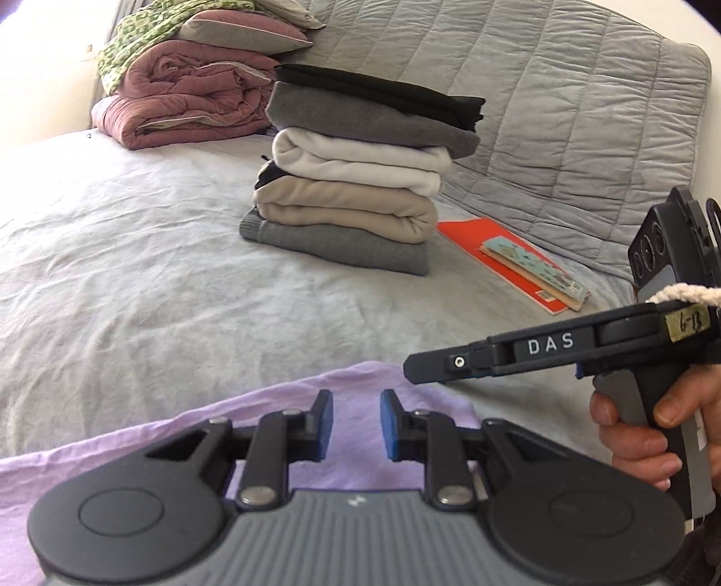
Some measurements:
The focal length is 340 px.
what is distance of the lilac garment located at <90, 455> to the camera I'd say 11.2 centimeters.
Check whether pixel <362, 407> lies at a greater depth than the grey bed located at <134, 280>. no
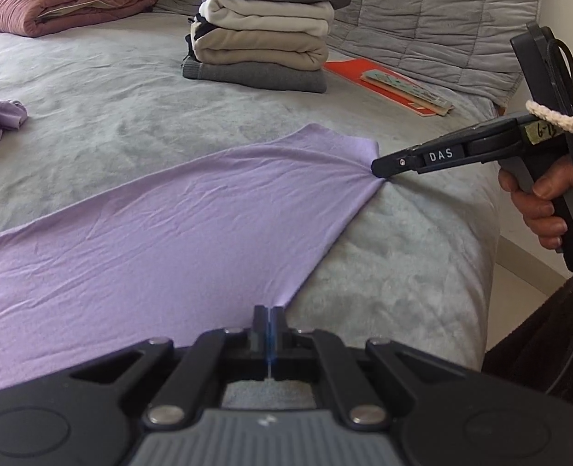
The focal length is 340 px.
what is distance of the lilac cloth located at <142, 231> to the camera I'd say 18.8 centimeters.
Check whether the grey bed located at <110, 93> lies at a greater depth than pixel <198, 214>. yes
